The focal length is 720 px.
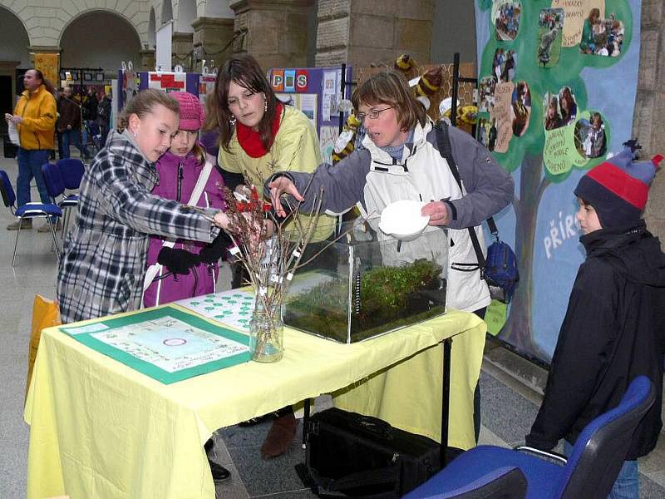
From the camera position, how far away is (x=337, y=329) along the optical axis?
2.11 metres

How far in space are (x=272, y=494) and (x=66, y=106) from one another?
12048 mm

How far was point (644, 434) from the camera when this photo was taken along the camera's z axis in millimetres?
2053

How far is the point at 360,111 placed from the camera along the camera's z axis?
2.49 metres

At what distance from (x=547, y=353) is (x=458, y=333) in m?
1.42

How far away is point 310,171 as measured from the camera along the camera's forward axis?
2.90 metres

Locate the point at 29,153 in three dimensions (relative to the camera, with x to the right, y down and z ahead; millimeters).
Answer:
(-3341, -1059, 7938)

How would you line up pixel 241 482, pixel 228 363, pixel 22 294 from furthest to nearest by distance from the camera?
pixel 22 294 > pixel 241 482 > pixel 228 363

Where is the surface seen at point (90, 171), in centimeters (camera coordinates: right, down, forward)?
(-78, -25, 233)

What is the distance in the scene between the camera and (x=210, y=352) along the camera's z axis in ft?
6.49

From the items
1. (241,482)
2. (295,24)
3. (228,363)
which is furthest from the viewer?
(295,24)

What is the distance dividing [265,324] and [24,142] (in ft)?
22.4

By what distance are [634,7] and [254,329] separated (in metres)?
2.20

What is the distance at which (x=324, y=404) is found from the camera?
366 cm

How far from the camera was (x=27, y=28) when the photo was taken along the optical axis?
21750 millimetres

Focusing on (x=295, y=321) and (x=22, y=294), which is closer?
(x=295, y=321)

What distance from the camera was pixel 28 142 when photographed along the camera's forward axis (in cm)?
781

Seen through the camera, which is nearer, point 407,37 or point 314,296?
point 314,296

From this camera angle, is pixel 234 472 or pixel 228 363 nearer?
pixel 228 363

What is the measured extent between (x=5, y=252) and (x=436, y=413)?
18.4 ft

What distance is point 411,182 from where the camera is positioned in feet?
8.27

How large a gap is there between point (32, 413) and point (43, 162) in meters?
6.55

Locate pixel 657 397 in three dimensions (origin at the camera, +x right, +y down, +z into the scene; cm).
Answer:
(81, 37, 180)
